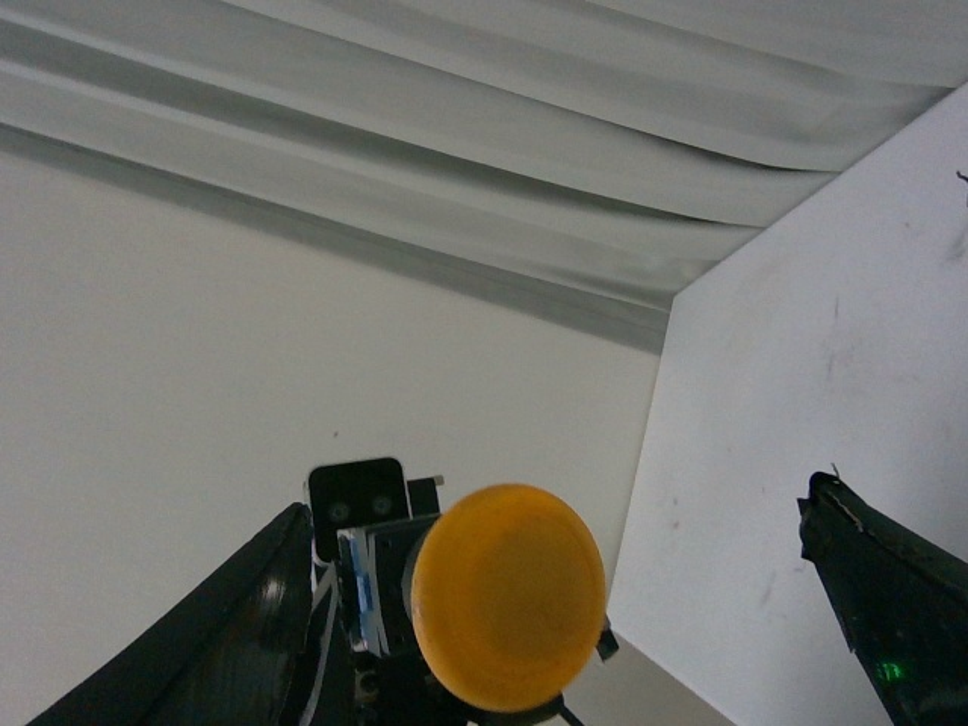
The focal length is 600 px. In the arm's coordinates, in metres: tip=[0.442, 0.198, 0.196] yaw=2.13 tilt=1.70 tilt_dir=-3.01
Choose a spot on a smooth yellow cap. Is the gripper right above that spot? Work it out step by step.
Smooth yellow cap: pixel (508, 573)
Spot straight below the gripper: (532, 505)
Error right in the picture ≈ -0.009 m
Error up in the picture ≈ -0.010 m
Picture right, in the arm's axes = (cos(yaw), sin(yaw)) = (cos(2.13), sin(2.13)) = (-0.531, 0.848)
Picture up, in the arm's axes = (-sin(yaw), cos(yaw)) = (-0.848, -0.531)
Move = error right * picture right + error up * picture up = -0.009 * (-0.531, 0.848) + (-0.010) * (-0.848, -0.531) = (0.013, -0.002) m
Target = tip + move = (0.442, 0.198) + (0.013, -0.002) = (0.455, 0.196) m
Distance to move = sqrt(0.013^2 + (-0.002)^2) = 0.013 m
Lined up (within 0.02 m)? 0.013 < 0.02, so yes
